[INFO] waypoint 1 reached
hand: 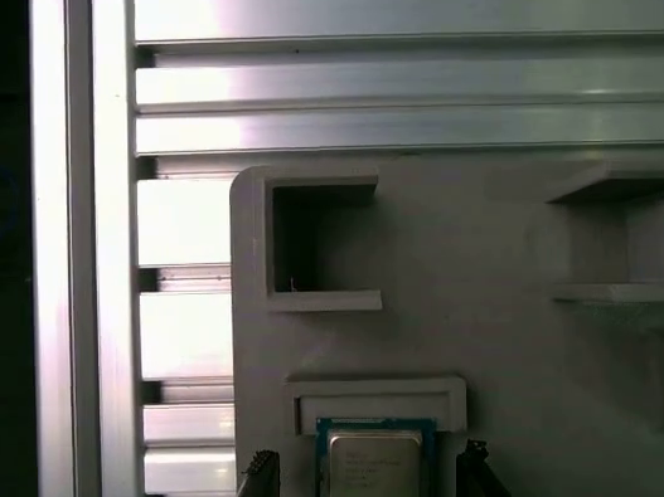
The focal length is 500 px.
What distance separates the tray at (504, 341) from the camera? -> ~167 mm
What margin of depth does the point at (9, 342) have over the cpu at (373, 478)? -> ~880 mm
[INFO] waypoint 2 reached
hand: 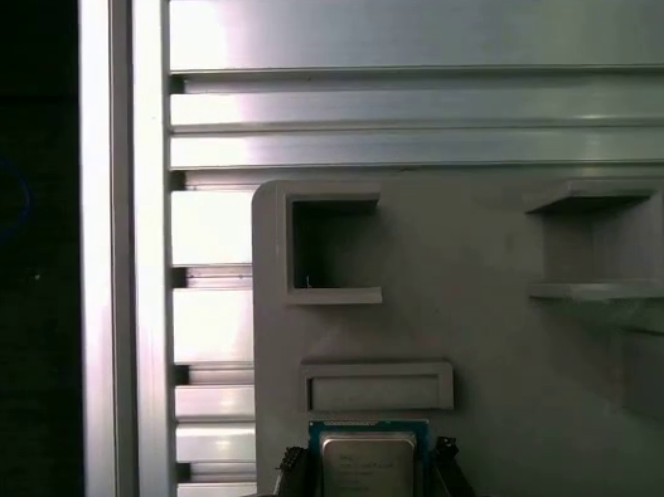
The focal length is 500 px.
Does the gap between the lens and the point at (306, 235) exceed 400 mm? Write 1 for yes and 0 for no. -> 0
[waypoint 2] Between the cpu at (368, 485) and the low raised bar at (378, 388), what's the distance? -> ~42 mm
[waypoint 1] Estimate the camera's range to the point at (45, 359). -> ~175 mm
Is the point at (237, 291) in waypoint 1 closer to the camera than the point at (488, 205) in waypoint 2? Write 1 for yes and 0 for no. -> 1
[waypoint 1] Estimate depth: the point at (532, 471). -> ~165 mm
